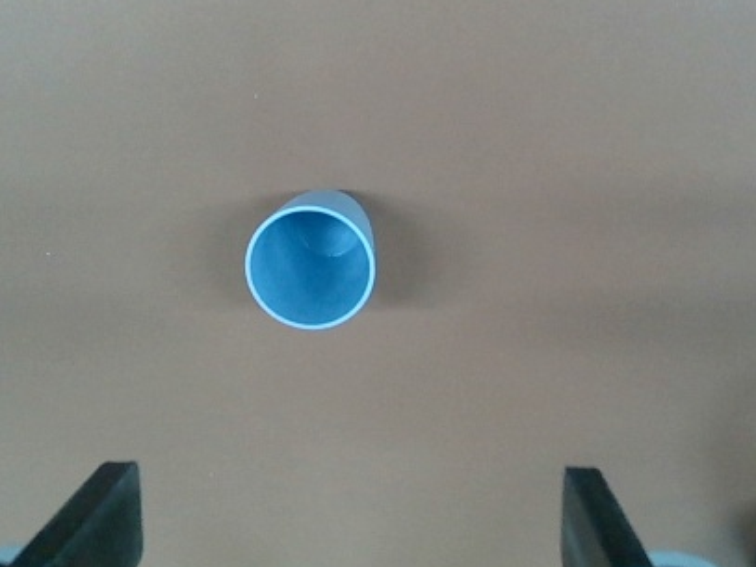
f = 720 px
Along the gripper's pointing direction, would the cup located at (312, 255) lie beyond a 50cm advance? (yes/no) no
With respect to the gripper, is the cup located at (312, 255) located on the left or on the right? Aligning the TCP with the cup located at (312, 255) requires a shift to the left.
